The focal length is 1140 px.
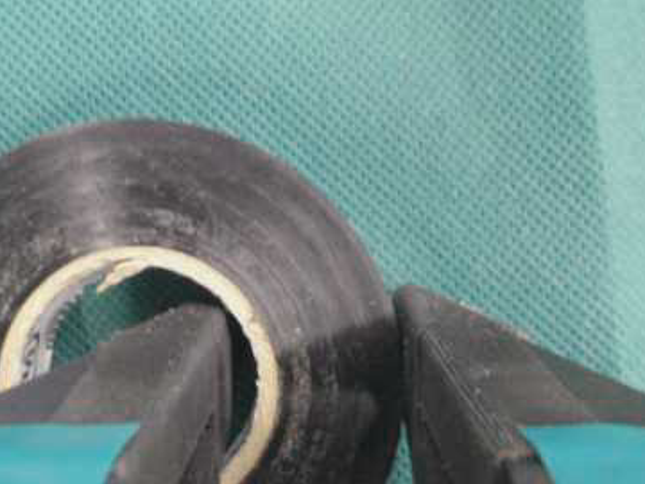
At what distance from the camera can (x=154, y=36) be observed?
0.545 feet

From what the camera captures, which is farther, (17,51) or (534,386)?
(17,51)

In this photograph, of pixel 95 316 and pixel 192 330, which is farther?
pixel 95 316

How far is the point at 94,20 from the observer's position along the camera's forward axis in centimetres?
16.6

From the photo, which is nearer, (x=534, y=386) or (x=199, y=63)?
(x=534, y=386)

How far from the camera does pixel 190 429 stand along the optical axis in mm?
129

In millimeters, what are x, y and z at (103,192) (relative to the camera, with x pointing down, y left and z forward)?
(-6, 29, 148)

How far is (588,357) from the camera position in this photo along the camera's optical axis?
0.168m

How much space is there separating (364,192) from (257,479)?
4.6cm

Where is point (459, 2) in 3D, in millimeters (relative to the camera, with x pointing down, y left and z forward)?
(-35, -20, 168)

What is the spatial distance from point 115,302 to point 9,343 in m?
0.021

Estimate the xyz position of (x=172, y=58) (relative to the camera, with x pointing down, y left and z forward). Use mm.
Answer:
(-27, 22, 166)

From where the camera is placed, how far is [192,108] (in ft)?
0.544

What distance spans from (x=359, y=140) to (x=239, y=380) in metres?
0.039

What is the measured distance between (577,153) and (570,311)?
23 millimetres

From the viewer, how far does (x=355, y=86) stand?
6.59 inches

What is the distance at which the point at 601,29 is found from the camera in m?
0.169

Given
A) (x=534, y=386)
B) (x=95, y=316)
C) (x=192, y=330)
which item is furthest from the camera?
(x=95, y=316)

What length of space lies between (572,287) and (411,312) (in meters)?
0.033

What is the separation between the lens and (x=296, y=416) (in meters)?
0.147

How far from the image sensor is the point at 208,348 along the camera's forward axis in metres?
0.136

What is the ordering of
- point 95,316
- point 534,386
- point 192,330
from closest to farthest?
point 534,386 → point 192,330 → point 95,316

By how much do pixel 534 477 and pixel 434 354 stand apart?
0.037 m
